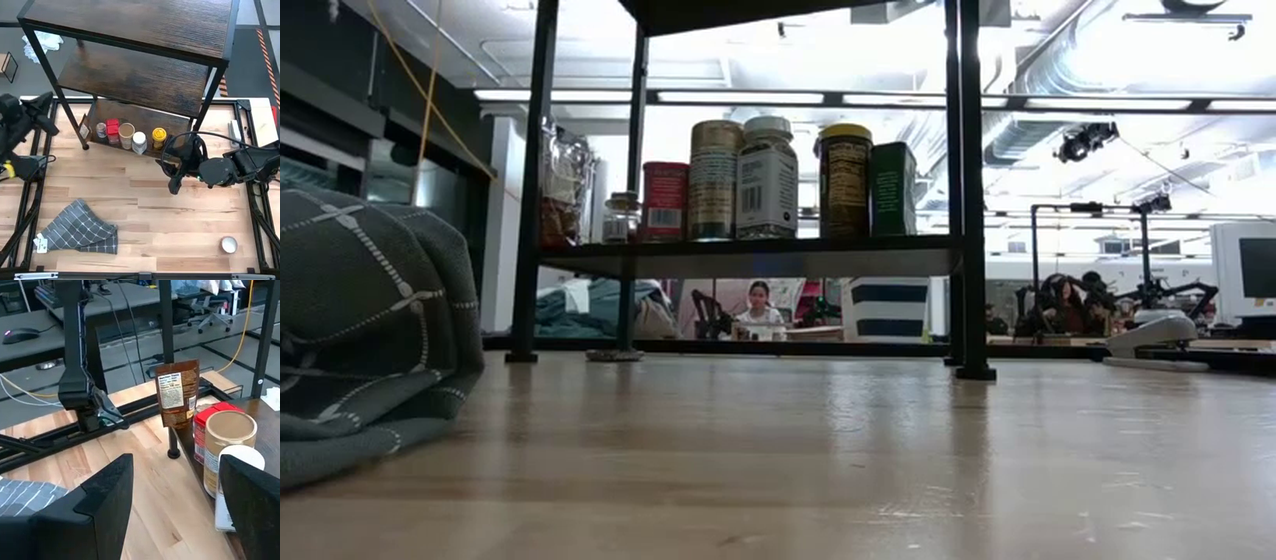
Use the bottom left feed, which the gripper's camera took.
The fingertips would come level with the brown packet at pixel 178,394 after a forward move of 0.326 m.
